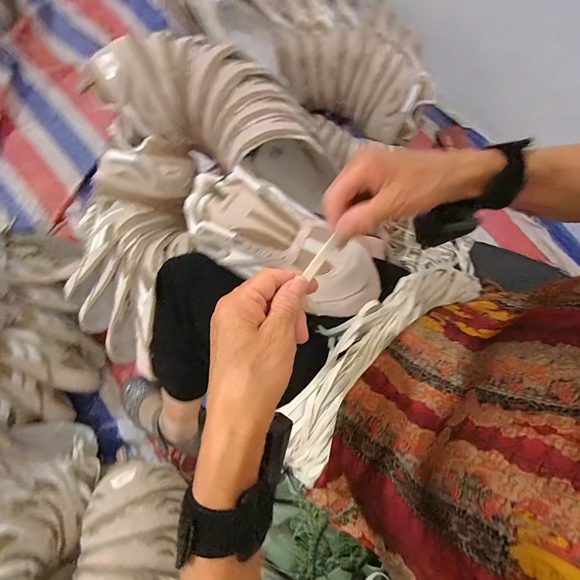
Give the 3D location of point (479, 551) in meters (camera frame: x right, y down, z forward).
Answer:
(0.104, 0.144, 0.165)

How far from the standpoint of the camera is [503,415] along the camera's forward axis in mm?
204

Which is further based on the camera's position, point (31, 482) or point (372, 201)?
point (31, 482)

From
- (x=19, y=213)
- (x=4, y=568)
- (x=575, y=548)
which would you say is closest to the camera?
(x=575, y=548)

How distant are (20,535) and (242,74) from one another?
28.53 inches

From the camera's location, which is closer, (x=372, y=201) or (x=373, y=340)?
(x=372, y=201)

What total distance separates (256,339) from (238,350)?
1.2 cm

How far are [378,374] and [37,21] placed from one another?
1280 millimetres

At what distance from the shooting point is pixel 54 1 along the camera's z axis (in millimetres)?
871

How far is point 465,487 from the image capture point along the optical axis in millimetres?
184

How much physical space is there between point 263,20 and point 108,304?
0.621 meters

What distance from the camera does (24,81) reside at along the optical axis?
809 millimetres

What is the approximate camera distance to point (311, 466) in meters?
0.337

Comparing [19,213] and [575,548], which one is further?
[19,213]

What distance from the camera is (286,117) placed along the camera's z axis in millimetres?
434

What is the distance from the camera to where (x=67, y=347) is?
0.609m

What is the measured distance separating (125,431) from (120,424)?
0.018 metres

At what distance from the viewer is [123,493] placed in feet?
1.542

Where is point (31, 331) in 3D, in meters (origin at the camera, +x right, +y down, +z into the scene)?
(-0.496, 0.079, 0.576)

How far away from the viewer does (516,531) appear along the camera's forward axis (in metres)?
0.149

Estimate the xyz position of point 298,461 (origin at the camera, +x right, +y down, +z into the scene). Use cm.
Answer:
(0.9, 20.0, 35.1)

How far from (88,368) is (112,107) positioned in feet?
1.623

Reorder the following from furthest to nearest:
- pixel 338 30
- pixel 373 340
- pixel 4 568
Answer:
pixel 338 30 > pixel 4 568 > pixel 373 340
